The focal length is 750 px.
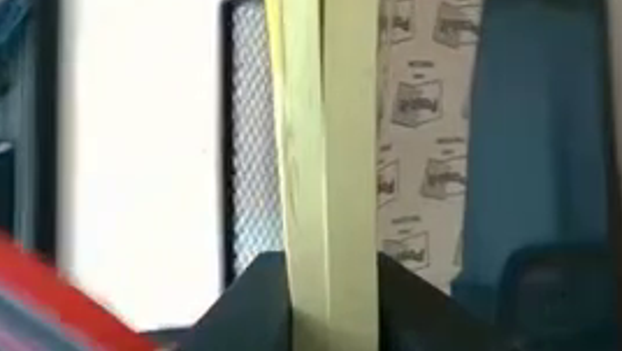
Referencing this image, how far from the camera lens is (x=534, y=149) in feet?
0.670

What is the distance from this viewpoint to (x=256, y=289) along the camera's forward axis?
0.298 feet

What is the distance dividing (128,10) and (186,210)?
0.127m

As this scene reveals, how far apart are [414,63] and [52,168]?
0.386 m

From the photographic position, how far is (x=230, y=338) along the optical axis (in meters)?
0.077

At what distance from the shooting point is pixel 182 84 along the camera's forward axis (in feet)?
1.186

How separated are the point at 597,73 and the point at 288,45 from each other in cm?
13.6

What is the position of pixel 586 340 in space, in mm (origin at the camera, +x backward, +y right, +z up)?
(-194, 68, -41)

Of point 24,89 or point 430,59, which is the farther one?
point 24,89

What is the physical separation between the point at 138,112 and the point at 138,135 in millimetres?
13

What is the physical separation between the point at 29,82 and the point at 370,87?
1.421ft

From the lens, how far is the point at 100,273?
42.3cm

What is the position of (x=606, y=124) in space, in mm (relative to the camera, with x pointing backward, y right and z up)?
(-198, 75, 13)

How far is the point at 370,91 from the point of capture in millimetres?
85

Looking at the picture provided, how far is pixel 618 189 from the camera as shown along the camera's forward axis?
7.80 inches

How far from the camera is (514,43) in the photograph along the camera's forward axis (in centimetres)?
20.4

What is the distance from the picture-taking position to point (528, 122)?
0.668 feet

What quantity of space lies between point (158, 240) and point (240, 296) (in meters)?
0.293

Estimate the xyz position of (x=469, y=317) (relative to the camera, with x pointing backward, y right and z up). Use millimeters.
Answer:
(-84, 17, -15)
